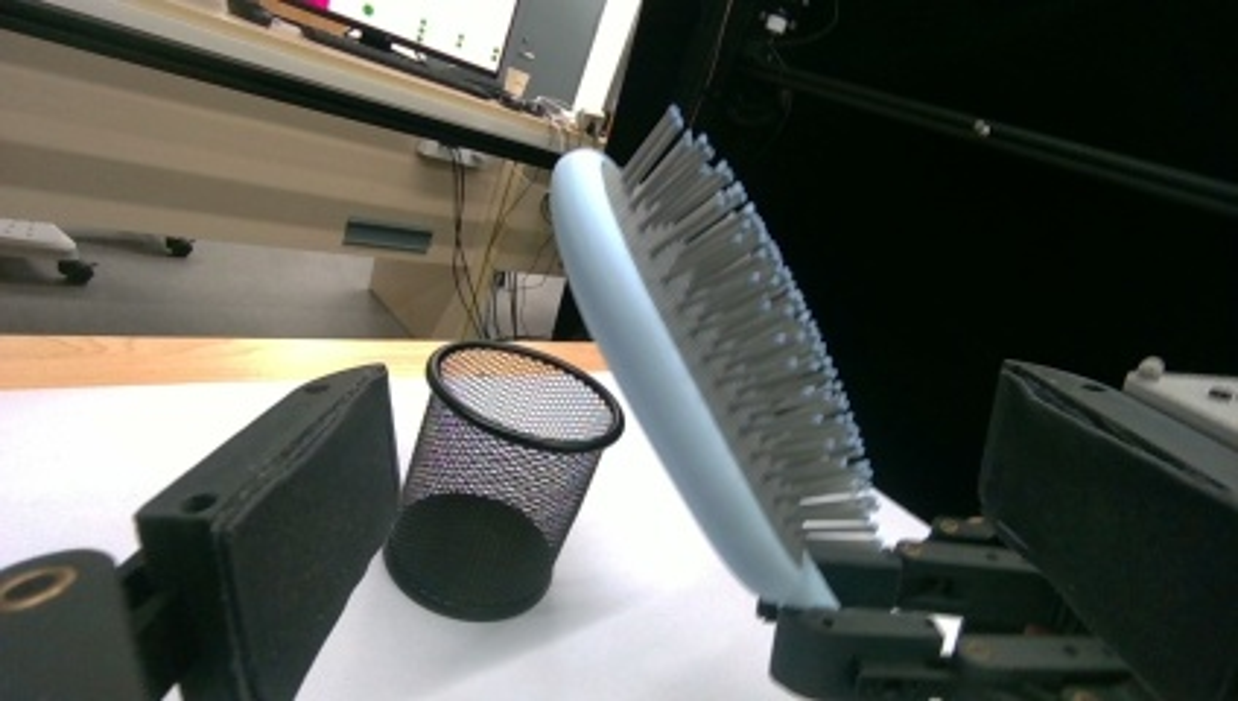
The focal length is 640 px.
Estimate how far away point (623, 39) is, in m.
5.226
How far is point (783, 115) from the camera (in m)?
1.455
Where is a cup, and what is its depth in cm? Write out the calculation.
Location: (471, 579)
Opposite edges: (473, 616), (535, 351)
Span in the image = √((535 - 473)² + (616 - 351)²) = 272 px
True span ≈ 12.4 cm
Distance from the camera = focal length × true span / span in the image = 640 × 12.4 / 272 = 29.2 cm
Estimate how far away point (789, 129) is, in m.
1.443
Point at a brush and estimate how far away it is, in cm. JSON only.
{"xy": [693, 308], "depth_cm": 14.0}
